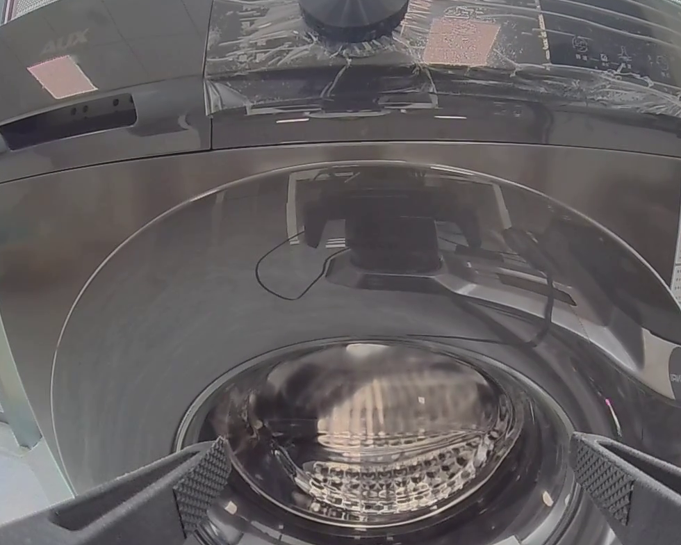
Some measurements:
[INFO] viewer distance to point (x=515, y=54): 17.1 centimeters
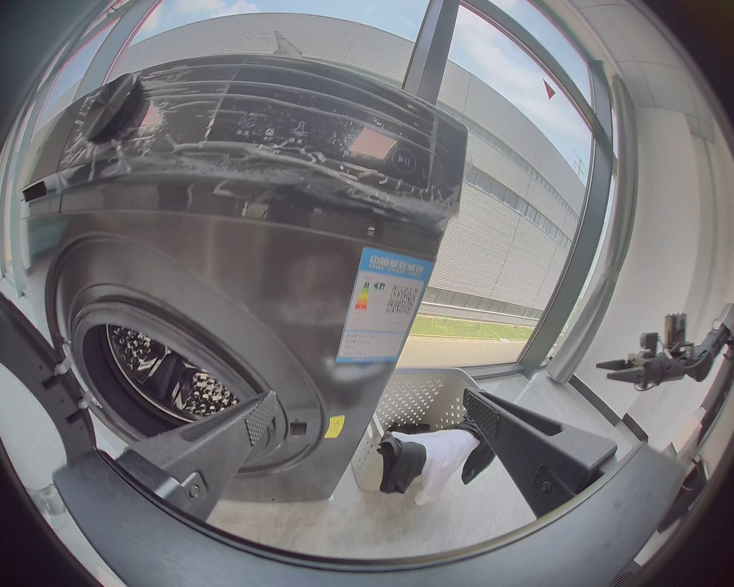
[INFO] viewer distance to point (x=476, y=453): 40.7 centimeters
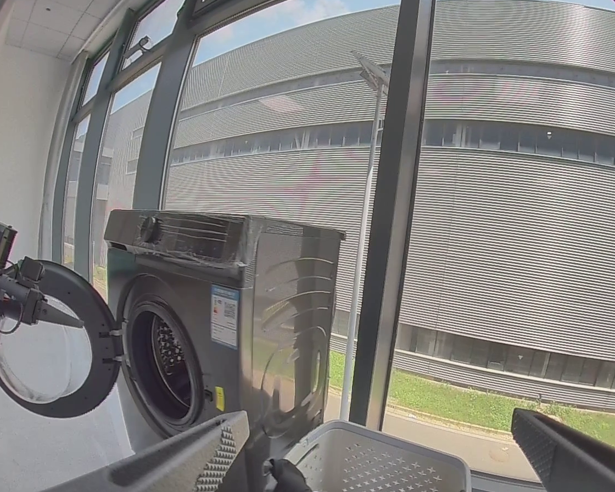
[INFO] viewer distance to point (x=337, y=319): 93.9 centimeters
